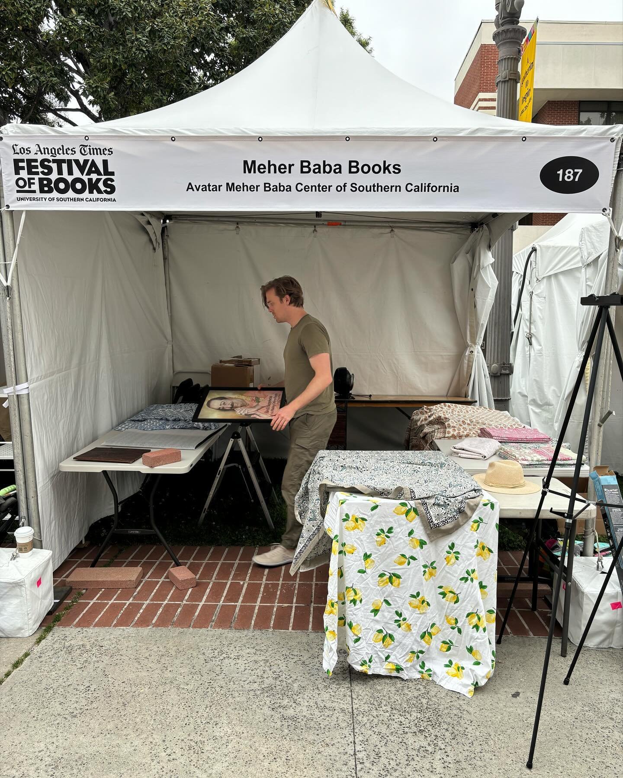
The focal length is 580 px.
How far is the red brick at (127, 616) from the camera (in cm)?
318.0
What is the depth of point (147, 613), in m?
3.174
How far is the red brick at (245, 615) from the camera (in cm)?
316.8
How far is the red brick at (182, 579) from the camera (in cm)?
352.5
